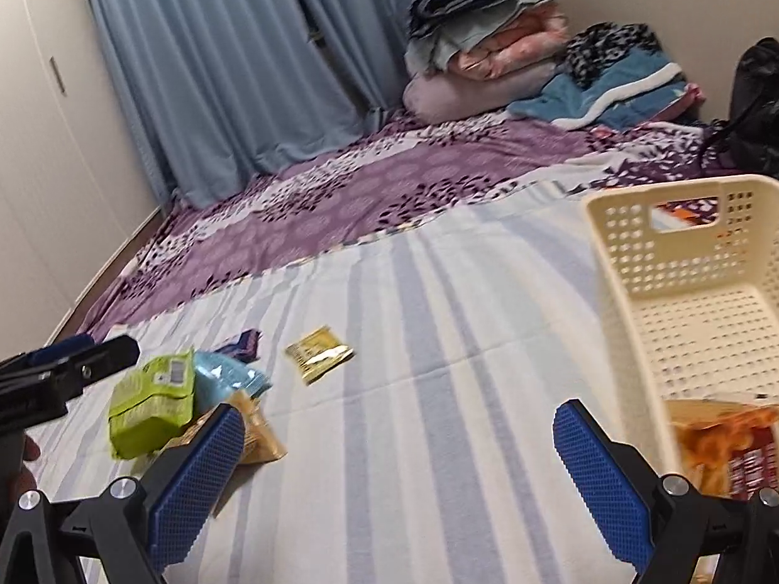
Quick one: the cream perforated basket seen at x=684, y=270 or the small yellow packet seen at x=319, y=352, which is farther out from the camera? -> The small yellow packet
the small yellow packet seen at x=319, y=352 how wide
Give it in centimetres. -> 5.3 centimetres
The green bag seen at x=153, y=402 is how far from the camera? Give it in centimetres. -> 28.8 centimetres
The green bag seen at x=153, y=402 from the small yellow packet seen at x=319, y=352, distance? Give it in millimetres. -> 174 millimetres
